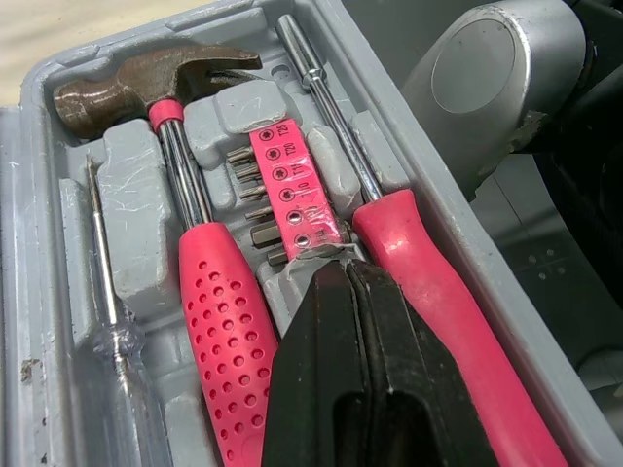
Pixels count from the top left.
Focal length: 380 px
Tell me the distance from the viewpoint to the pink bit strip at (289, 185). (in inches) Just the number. 4.1
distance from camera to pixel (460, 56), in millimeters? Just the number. 235
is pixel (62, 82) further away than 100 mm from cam Yes.
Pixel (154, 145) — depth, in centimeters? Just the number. 11.8
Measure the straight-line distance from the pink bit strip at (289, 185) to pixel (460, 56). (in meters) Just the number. 0.190
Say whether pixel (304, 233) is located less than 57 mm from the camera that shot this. No.
